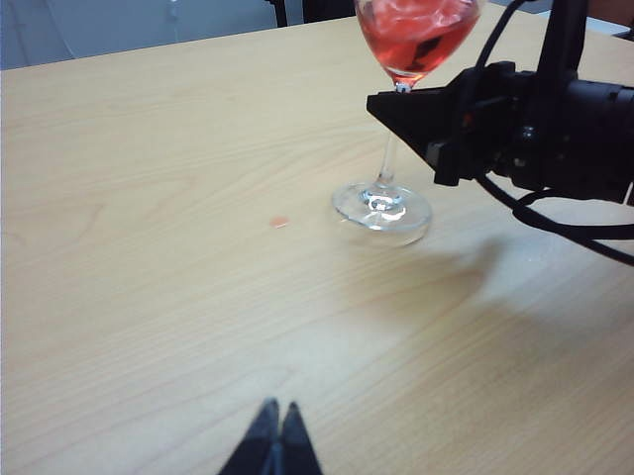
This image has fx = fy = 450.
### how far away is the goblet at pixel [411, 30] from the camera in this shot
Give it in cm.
approx. 24.4 cm

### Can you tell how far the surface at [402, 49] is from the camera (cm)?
approx. 25.2 cm

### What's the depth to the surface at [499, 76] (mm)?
approx. 236 mm

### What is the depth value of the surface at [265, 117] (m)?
approx. 0.464 m

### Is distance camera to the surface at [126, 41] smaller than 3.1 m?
yes

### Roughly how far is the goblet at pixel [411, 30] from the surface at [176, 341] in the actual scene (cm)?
approx. 21.1 cm

